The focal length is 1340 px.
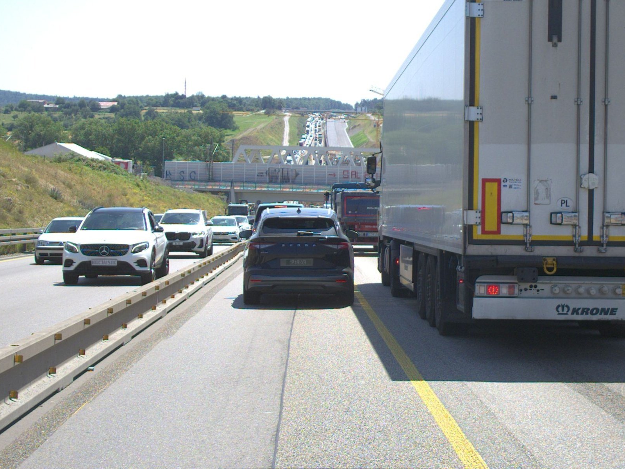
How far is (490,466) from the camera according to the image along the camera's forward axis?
8.12 metres

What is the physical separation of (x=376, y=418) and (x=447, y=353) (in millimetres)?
4784

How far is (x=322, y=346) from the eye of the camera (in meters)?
15.3

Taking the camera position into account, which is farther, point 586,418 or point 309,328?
point 309,328

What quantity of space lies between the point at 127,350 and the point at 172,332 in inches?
89.1

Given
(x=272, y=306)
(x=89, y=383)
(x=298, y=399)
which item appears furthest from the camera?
(x=272, y=306)

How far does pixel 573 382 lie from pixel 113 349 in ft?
15.2

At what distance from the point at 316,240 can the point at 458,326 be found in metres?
5.61

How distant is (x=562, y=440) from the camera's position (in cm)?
911

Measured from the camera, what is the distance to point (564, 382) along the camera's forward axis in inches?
487

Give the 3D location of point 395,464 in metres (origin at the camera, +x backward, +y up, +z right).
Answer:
(-8.09, -1.38, 0.50)

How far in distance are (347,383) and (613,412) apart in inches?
100

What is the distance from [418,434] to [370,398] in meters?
1.81

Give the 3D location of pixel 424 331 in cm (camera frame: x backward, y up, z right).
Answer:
(-1730, -124, 144)

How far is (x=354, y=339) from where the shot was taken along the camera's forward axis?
633 inches

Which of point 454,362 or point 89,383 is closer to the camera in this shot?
point 89,383

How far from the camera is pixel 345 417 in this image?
9981 millimetres

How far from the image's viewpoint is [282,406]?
10.6 m

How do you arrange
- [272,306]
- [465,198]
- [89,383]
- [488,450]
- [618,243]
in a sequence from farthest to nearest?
[272,306], [465,198], [618,243], [89,383], [488,450]

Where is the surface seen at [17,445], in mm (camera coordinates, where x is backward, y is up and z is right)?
(-8632, -1351, -1898)

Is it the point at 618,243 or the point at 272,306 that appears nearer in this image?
the point at 618,243

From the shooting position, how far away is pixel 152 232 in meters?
29.2

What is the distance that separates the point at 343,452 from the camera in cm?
852
